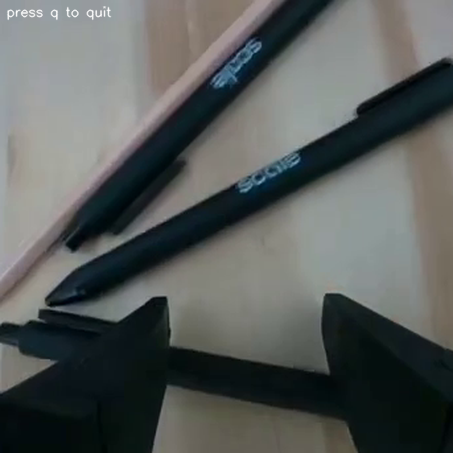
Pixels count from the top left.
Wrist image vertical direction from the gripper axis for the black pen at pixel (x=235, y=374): Down
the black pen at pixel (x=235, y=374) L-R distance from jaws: Left: 0.4 cm
